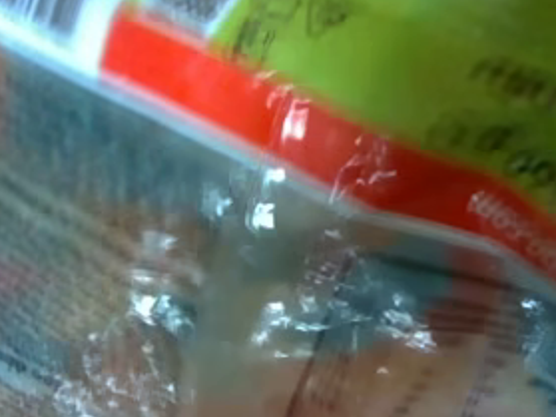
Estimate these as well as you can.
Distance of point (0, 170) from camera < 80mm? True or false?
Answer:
false
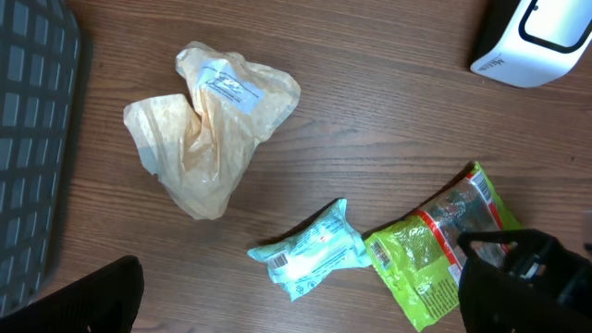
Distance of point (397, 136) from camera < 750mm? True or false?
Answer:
true
